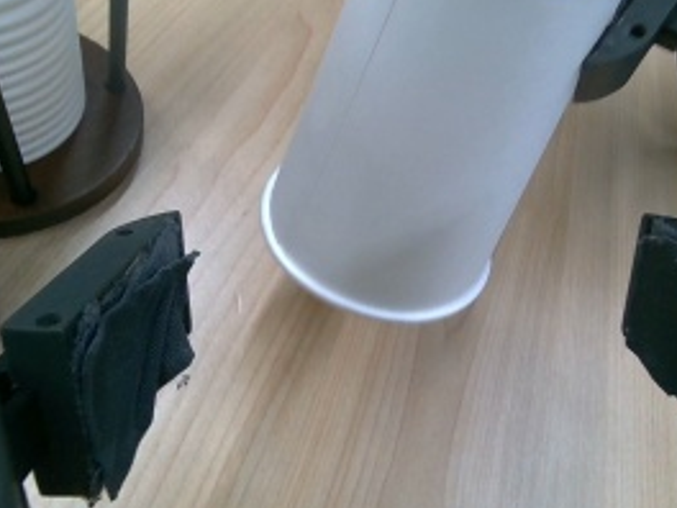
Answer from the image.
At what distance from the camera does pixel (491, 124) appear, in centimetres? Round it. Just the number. 13
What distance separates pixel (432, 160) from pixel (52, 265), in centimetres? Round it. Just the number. 14
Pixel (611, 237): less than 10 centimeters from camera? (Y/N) N
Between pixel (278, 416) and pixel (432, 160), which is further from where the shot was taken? pixel (278, 416)
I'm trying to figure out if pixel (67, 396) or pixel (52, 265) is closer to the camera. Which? pixel (67, 396)
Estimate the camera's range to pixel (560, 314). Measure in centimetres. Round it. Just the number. 25
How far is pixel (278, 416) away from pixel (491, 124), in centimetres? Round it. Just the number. 12
